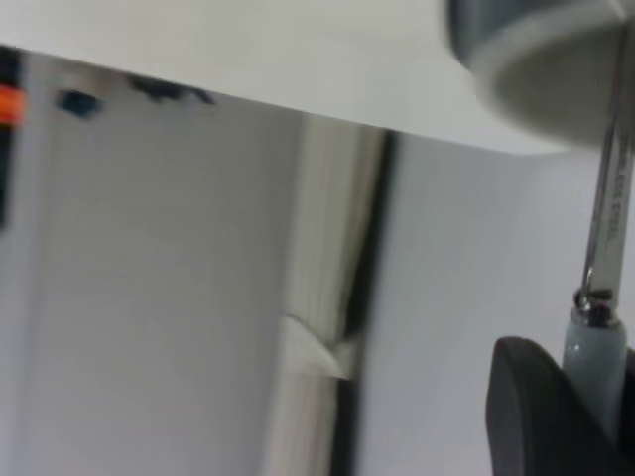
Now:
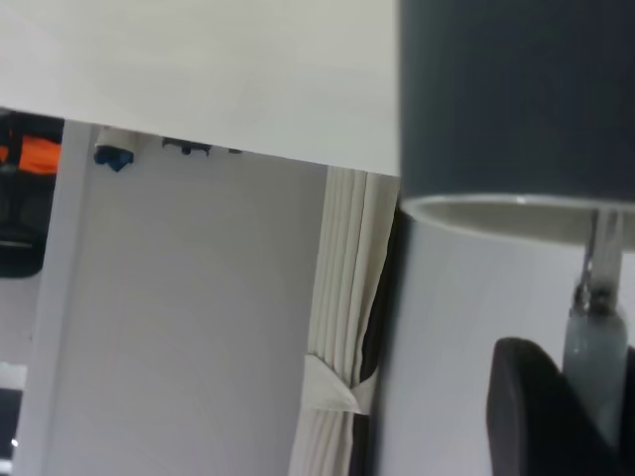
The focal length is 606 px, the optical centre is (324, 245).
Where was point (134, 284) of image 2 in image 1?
[105, 240]
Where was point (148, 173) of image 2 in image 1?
[119, 125]
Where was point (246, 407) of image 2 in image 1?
[220, 367]
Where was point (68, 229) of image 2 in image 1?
[35, 182]
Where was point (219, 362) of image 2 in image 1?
[193, 322]
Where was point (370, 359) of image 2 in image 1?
[347, 321]
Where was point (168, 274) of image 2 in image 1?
[140, 231]
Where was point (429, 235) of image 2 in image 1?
[411, 196]
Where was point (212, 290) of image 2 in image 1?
[187, 248]
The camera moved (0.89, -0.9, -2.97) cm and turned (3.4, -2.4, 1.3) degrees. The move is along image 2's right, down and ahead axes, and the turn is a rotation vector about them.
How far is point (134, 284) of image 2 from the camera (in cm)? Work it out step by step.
Same point in image 1: (105, 240)
Lens distortion: small
Without the rotation = (105, 240) rotated by (-3.4, 2.4, -1.3) degrees = (133, 280)
Disparity in y = 280 - 284 = -4 px, too small to triangulate
Estimated depth ≈ 153.8 cm
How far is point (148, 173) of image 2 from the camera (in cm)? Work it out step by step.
Same point in image 1: (119, 125)
Lens distortion: small
Without the rotation = (119, 125) rotated by (-3.4, 2.4, -1.3) degrees = (147, 168)
Disparity in y = 168 - 173 = -5 px, too small to triangulate
Estimated depth ≈ 153.8 cm
